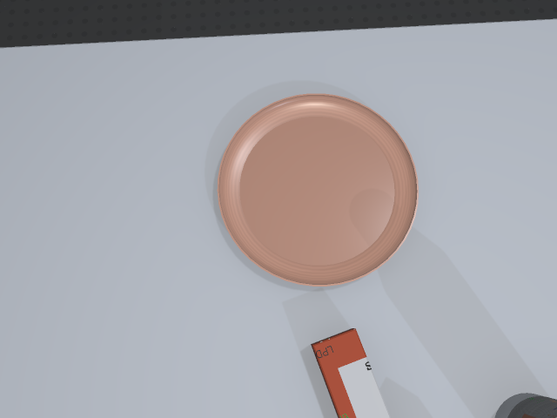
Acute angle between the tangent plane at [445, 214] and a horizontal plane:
0 degrees
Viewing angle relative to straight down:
14 degrees
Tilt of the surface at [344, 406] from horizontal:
0 degrees
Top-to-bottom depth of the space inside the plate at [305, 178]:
0.7 cm
